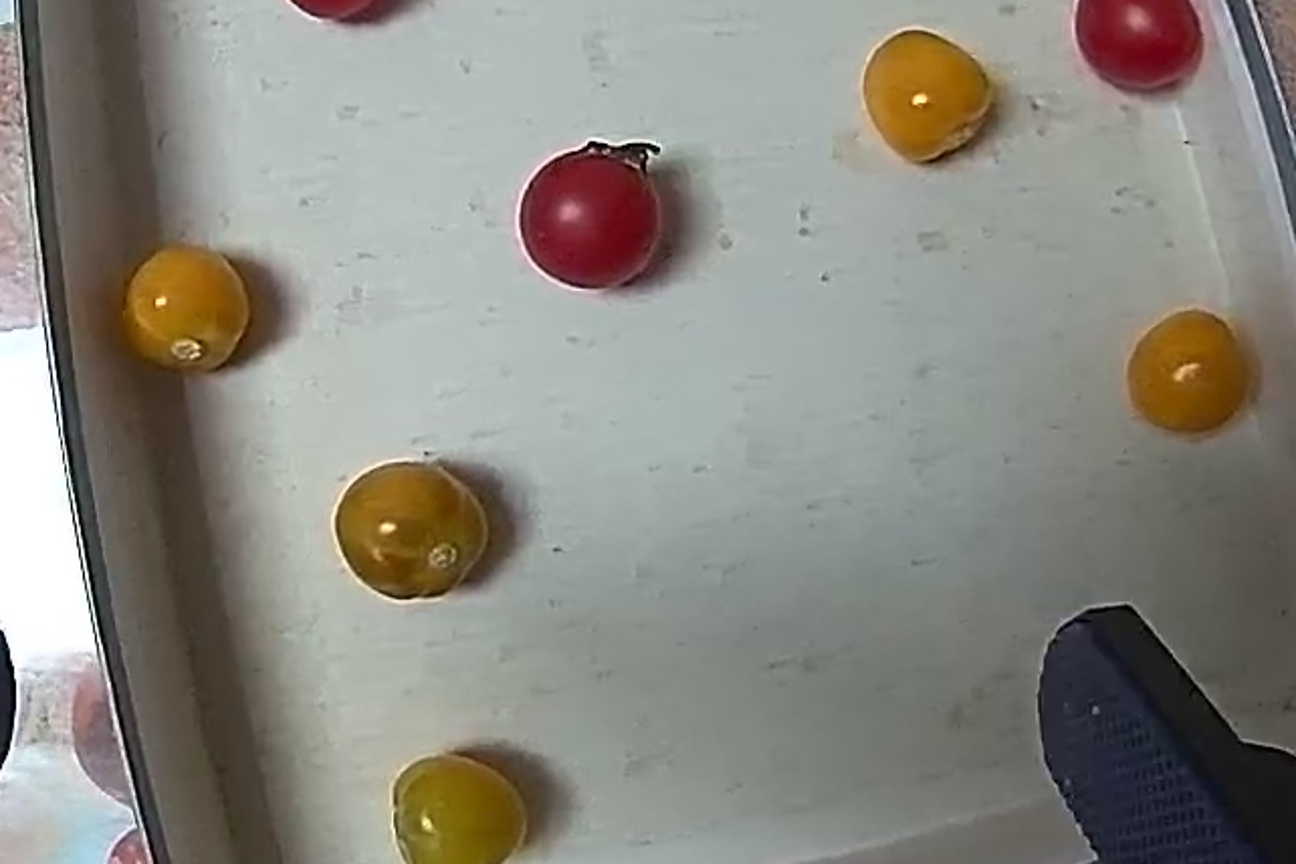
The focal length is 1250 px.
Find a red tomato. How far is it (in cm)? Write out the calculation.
Position in the image: (592, 217)
Edge pixels: (588, 289), (596, 141)
Apparent span = √((596 - 588)² + (289 - 141)²) = 148 px
True span ≈ 2.4 cm
Depth = focal length · true span / apparent span = 1250 · 2.4 / 148 = 20.3 cm
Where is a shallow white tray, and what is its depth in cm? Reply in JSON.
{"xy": [1234, 7], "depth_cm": 19.0}
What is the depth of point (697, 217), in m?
0.219
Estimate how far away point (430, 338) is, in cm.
21.8
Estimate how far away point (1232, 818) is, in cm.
7.3
